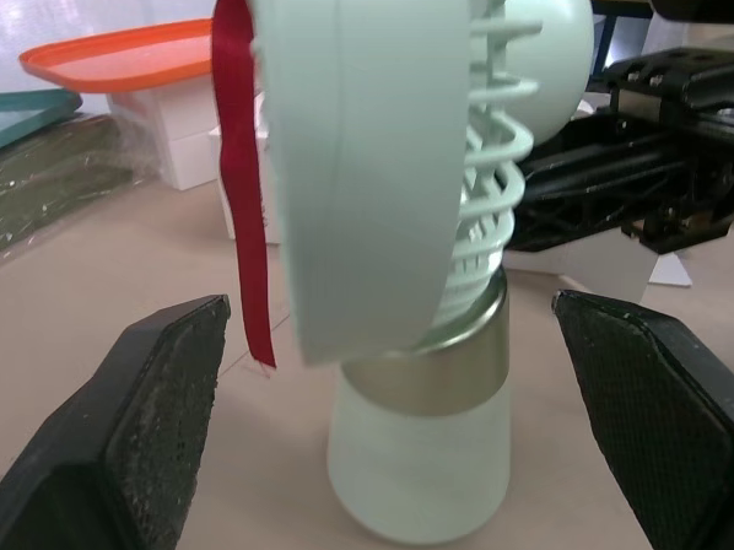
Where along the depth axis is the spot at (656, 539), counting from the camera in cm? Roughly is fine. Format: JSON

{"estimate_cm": 7}

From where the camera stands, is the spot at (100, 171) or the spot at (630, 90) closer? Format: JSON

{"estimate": "spot at (630, 90)"}

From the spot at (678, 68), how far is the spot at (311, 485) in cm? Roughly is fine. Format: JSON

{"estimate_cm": 21}

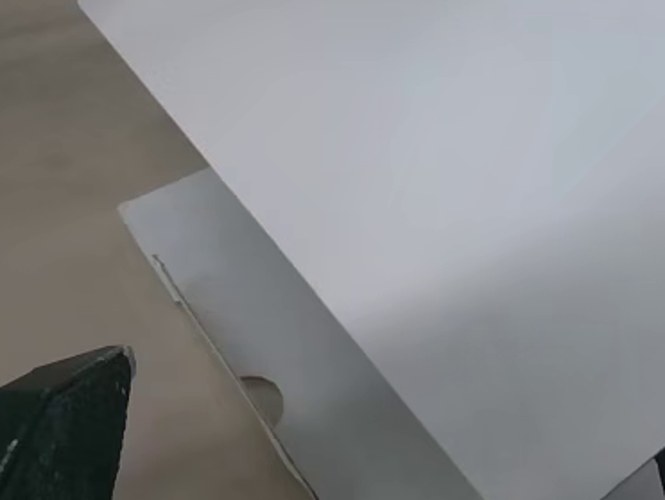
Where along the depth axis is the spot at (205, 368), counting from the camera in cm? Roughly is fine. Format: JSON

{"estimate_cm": 16}

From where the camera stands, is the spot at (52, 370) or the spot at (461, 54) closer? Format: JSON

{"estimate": "spot at (52, 370)"}

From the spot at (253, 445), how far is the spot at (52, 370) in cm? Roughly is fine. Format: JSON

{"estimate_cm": 7}

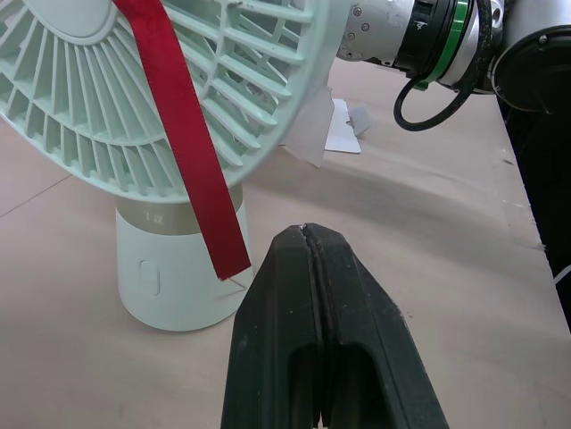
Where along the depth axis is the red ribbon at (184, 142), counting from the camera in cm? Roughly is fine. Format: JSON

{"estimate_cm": 10}

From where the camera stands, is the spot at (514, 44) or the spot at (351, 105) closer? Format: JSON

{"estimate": "spot at (514, 44)"}

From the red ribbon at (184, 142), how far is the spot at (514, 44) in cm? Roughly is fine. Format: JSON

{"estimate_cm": 24}

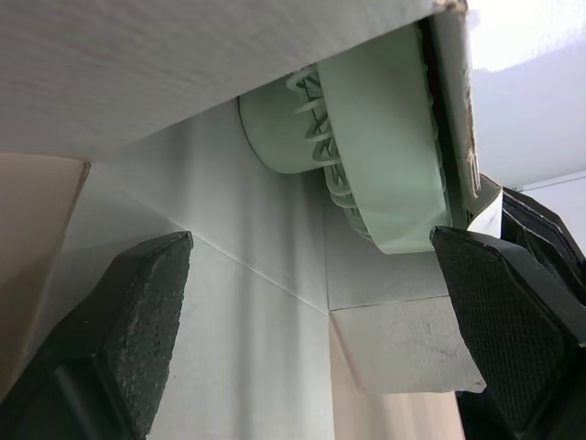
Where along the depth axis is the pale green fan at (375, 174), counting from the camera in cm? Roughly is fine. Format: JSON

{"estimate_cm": 10}

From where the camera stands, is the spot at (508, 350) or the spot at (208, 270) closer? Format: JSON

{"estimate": "spot at (508, 350)"}

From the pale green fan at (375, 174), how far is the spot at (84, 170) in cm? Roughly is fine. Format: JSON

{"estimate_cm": 8}

